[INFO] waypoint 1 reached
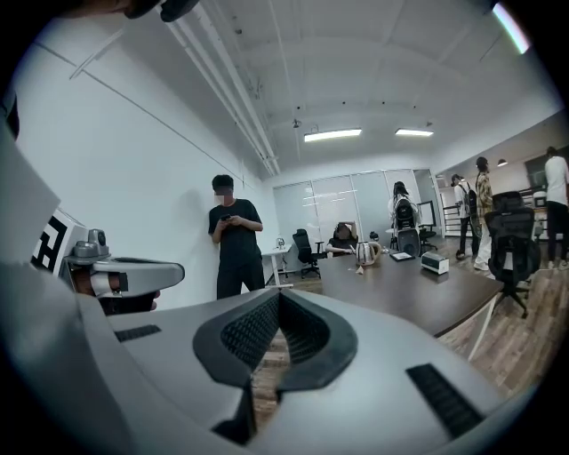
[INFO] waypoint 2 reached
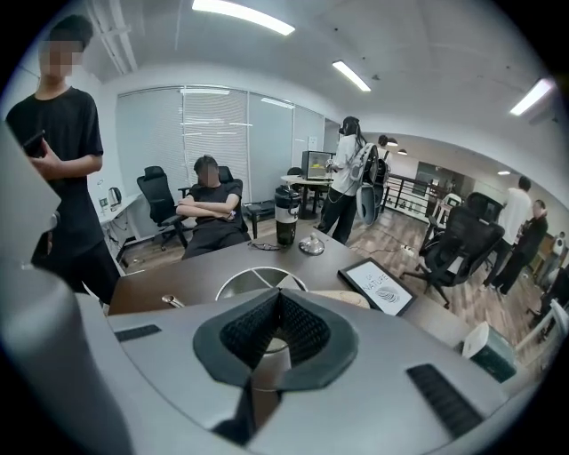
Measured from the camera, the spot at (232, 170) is two hundred thirty-two centimetres away.
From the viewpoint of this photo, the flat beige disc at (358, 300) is thirteen centimetres away.
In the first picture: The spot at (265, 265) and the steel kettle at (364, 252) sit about two hundred twenty-seven centimetres from each other.
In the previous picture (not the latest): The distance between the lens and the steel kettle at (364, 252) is ninety-six centimetres.
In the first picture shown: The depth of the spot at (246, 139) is two hundred ninety-six centimetres.
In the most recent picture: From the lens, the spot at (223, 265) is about forty centimetres away.
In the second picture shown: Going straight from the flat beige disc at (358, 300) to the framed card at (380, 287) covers twenty-seven centimetres.
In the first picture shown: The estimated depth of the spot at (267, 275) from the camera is two hundred eighty-four centimetres.
